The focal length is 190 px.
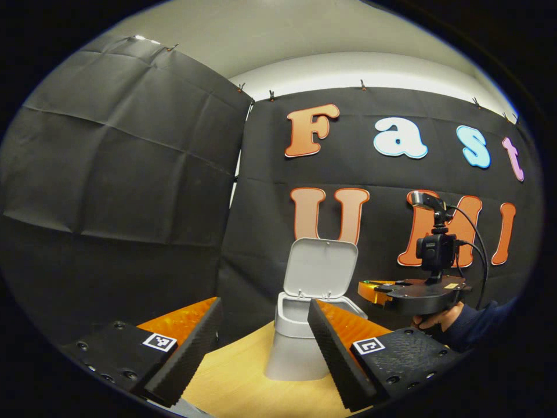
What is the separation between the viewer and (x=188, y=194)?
73.6 cm

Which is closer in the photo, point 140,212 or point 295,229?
point 140,212

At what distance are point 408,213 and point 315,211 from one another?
421mm

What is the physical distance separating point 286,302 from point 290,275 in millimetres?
107

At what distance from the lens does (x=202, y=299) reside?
2.578 ft

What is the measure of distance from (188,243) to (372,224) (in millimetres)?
787

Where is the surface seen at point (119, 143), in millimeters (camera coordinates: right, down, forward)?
(-550, -270, 430)

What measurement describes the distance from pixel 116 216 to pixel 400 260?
1.073 m

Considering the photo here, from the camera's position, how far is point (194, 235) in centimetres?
77.0

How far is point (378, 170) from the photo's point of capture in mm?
720

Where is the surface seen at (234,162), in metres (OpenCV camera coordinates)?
(-0.249, -0.304, 1.020)

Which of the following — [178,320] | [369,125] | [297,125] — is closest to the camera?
[178,320]

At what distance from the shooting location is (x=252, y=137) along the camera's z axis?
107.5 centimetres

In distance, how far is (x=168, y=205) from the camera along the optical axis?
64.4 cm

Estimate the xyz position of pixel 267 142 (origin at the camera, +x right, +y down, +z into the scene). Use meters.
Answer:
(-0.060, -0.453, 1.050)

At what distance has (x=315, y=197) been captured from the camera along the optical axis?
0.844 m

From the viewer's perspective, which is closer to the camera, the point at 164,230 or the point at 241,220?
the point at 164,230

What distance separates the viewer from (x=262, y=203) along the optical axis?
95.7 cm

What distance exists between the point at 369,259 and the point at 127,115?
1.161 meters

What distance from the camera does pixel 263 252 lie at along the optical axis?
90.7 centimetres

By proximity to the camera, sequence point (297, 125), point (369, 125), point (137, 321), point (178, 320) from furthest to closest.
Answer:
1. point (297, 125)
2. point (369, 125)
3. point (137, 321)
4. point (178, 320)

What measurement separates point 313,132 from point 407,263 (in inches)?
34.16

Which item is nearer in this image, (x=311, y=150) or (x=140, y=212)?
(x=140, y=212)
